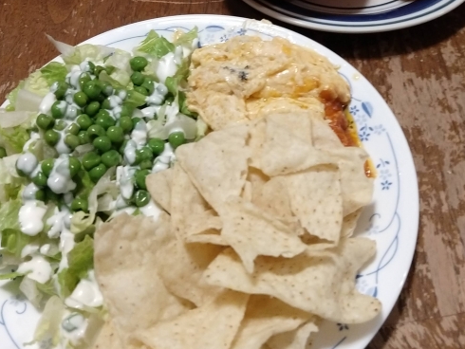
<question>Estimate the camera's range to the tortilla chip at (305, 280). Give it in cm. Answer in JSON.</question>
<answer>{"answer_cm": 31.3}</answer>
<question>How long is the tortilla chip at (305, 280) physically in cm? Answer in JSON.</question>
<answer>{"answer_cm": 8.0}</answer>
